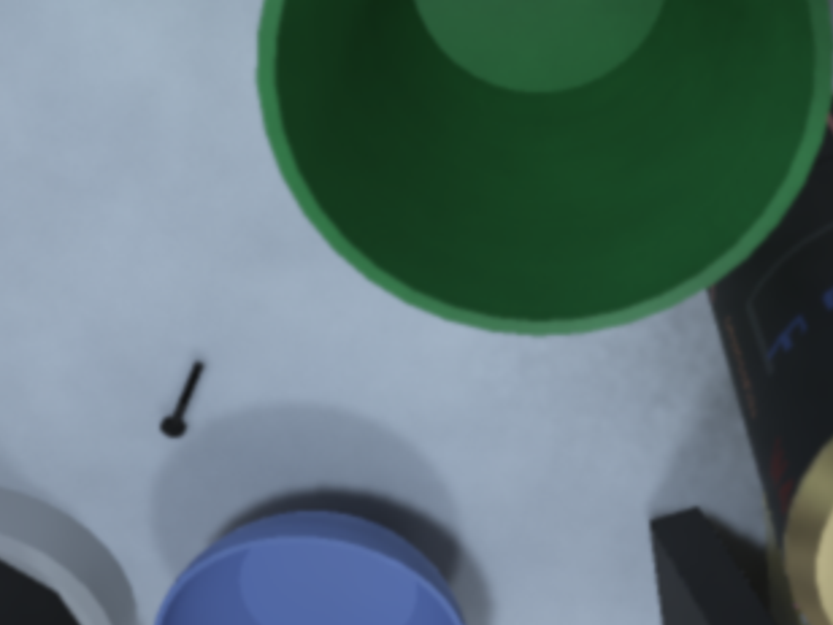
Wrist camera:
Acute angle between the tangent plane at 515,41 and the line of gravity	90 degrees
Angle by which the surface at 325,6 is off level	81 degrees
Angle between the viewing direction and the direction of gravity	31 degrees
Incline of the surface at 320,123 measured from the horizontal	81 degrees
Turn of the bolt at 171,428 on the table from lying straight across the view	67 degrees
